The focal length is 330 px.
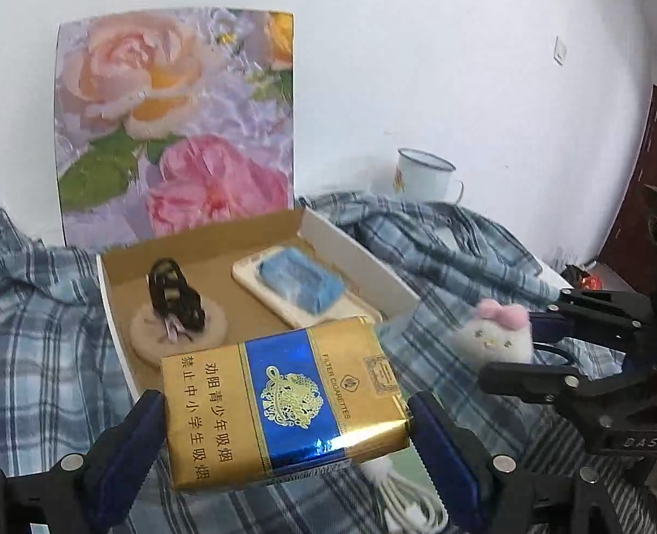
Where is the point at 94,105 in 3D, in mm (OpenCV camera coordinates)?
(-256, -194, 277)

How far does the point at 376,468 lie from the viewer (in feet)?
0.584

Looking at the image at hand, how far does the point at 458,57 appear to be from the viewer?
1.940 ft

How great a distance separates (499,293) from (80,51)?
0.591 m

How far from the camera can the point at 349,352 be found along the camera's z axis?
0.124m

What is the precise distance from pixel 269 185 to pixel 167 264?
20.0 cm

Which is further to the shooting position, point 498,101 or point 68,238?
point 498,101

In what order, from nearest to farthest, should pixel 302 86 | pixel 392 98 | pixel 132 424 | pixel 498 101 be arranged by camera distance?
pixel 132 424 < pixel 302 86 < pixel 392 98 < pixel 498 101

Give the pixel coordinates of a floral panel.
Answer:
(175,127)

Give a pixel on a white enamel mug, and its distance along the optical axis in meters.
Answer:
[424,178], 0.532 meters

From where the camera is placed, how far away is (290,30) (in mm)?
360

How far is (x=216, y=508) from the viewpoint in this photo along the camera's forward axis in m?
0.148

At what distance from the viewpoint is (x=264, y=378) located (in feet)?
0.366

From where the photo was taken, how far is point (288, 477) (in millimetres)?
96

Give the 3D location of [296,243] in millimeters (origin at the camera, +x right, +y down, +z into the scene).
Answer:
(-38, -29, 398)

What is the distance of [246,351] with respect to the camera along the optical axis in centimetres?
11.8

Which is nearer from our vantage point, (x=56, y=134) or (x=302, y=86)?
(x=56, y=134)

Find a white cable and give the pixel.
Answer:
[408, 501]

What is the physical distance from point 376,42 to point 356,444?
0.608 metres

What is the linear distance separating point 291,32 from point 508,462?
47.5cm

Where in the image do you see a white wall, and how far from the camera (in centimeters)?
(397, 45), 51.3 centimeters

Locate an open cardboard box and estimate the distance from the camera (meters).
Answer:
(343, 246), 0.358 meters

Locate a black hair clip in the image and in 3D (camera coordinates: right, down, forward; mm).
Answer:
(175, 297), at (-114, 22, 230)
